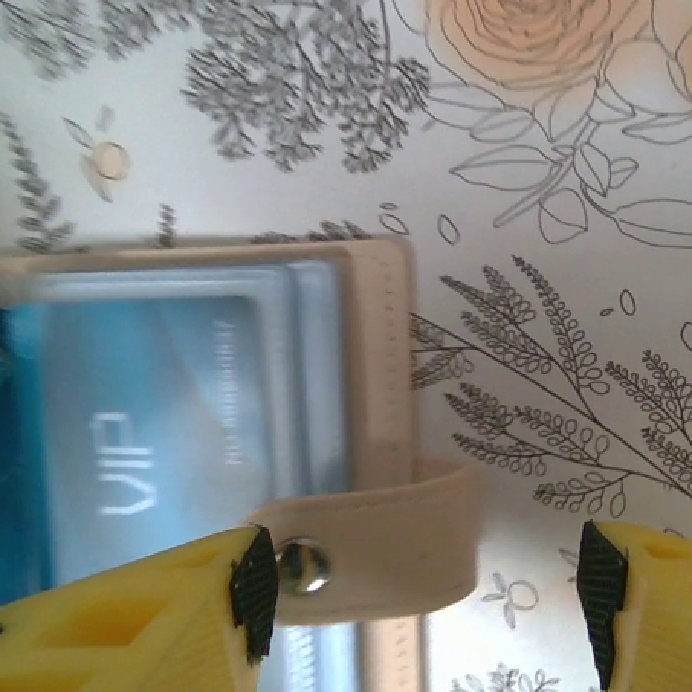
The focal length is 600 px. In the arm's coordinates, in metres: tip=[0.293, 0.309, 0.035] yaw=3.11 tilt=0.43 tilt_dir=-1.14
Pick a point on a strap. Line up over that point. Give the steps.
Strap: at (388, 546)
Where the gripper would land: (437, 533)
Gap right in the picture ≈ -0.008 m
Gap up in the picture ≈ -0.002 m
Picture right, in the arm's axes = (cos(yaw), sin(yaw)) = (cos(3.11), sin(3.11)) = (-1.000, 0.032)
Picture up, in the arm's axes = (-sin(yaw), cos(yaw)) = (-0.032, -1.000)
Move = gap right * picture right + gap up * picture up = -0.008 * (-1.000, 0.032) + (-0.002) * (-0.032, -1.000) = (0.008, 0.002) m
New position = tip + move = (0.293, 0.309) + (0.008, 0.002) = (0.301, 0.311) m
Length of the move = sqrt(0.008^2 + 0.002^2) = 0.008 m
Already lined up (within 0.02 m)? 0.008 < 0.02, so yes
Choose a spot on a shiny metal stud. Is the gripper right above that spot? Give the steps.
Shiny metal stud: at (303, 569)
Where the gripper would land: (437, 533)
Gap right in the picture ≈ -0.022 m
Gap up in the picture ≈ -0.006 m
Picture right, in the arm's axes = (cos(yaw), sin(yaw)) = (cos(3.11), sin(3.11)) = (-1.000, 0.032)
Picture up, in the arm's axes = (-sin(yaw), cos(yaw)) = (-0.032, -1.000)
Move = gap right * picture right + gap up * picture up = -0.022 * (-1.000, 0.032) + (-0.006) * (-0.032, -1.000) = (0.022, 0.005) m
New position = tip + move = (0.293, 0.309) + (0.022, 0.005) = (0.315, 0.314) m
Length of the move = sqrt(0.022^2 + 0.005^2) = 0.023 m
Lined up (within 0.02 m)? 0.023 >= 0.02, so no
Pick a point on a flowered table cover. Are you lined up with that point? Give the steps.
Flowered table cover: at (616, 188)
Where the gripper would land: (437, 533)
Gap right in the picture ≈ 0.031 m
Gap up in the picture ≈ 0.058 m
Picture right, in the arm's axes = (cos(yaw), sin(yaw)) = (cos(3.11), sin(3.11)) = (-1.000, 0.032)
Picture up, in the arm's axes = (-sin(yaw), cos(yaw)) = (-0.032, -1.000)
Move = gap right * picture right + gap up * picture up = 0.031 * (-1.000, 0.032) + 0.058 * (-0.032, -1.000) = (-0.033, -0.057) m
New position = tip + move = (0.293, 0.309) + (-0.033, -0.057) = (0.260, 0.252) m
Length of the move = sqrt((-0.033)^2 + (-0.057)^2) = 0.066 m
Lined up (within 0.02 m)? 0.066 >= 0.02, so no
